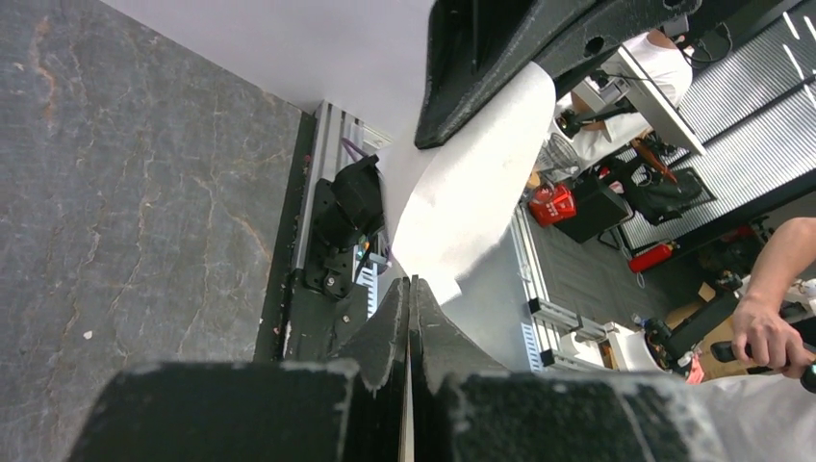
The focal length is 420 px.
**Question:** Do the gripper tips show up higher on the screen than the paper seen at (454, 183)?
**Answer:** No.

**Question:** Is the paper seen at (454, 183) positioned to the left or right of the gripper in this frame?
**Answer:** Right, no doubt.

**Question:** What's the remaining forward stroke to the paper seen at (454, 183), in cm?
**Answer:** 3.3cm in the pointing direction.

